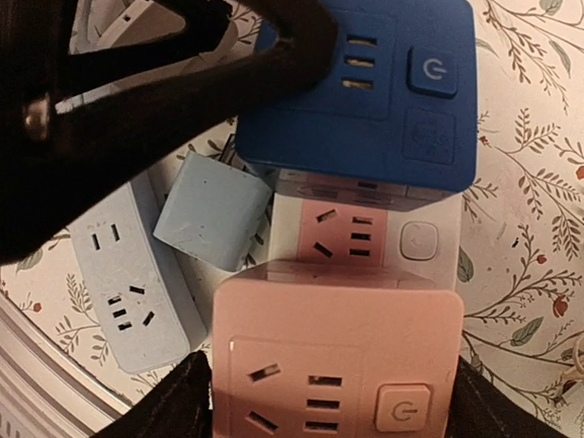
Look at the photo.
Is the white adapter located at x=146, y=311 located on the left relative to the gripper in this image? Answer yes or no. Yes
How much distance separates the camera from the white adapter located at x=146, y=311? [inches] 5.3
